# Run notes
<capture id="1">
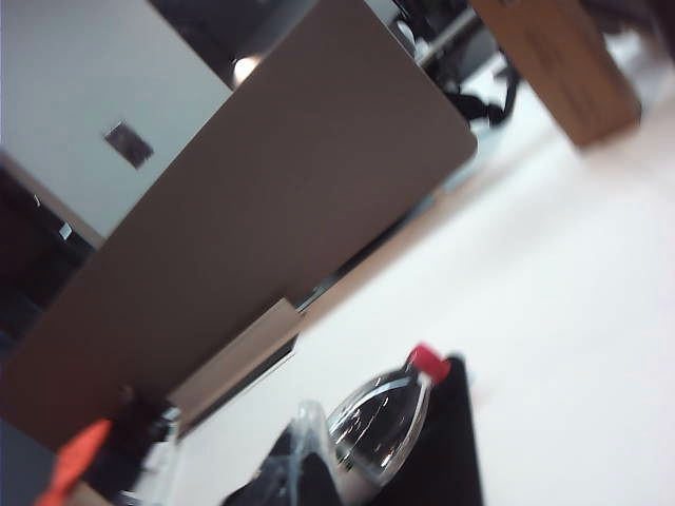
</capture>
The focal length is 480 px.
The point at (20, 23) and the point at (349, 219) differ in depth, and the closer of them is the point at (349, 219).
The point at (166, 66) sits 8 feet from the camera.
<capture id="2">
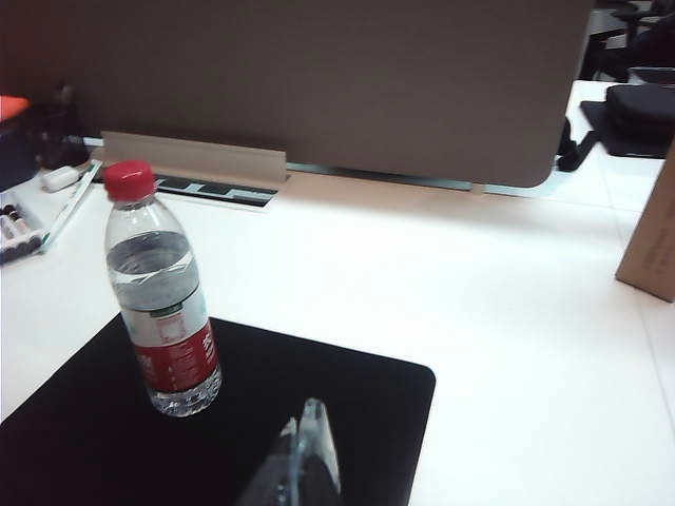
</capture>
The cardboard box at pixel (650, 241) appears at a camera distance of 2 feet.
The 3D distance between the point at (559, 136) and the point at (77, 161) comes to 3 feet.
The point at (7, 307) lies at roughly 2 feet from the camera.
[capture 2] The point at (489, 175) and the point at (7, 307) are 2 feet apart.
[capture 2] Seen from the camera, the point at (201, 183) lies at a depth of 3 feet.
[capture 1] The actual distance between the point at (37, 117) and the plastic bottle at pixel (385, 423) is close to 8 feet.
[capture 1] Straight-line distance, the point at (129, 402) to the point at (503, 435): 3 feet.
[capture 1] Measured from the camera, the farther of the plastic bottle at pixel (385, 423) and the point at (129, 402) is the point at (129, 402).
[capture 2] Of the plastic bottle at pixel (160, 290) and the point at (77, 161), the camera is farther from the point at (77, 161).
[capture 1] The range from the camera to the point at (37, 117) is 7 feet.
